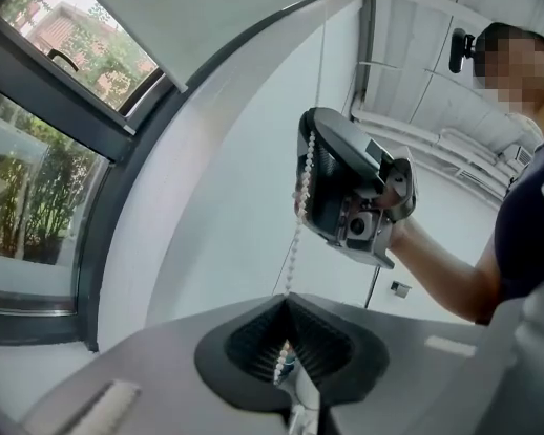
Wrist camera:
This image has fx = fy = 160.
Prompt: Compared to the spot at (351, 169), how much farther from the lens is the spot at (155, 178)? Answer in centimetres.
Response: 15.2 cm.

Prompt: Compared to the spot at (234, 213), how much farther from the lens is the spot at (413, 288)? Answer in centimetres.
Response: 84.6 cm.

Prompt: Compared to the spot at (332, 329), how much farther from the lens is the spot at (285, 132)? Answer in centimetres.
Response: 34.7 cm.

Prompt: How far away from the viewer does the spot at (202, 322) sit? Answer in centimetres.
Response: 6.8 cm.

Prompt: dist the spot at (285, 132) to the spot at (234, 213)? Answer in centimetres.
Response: 26.1 cm.

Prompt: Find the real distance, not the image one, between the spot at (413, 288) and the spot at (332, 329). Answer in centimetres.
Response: 194.8 cm.

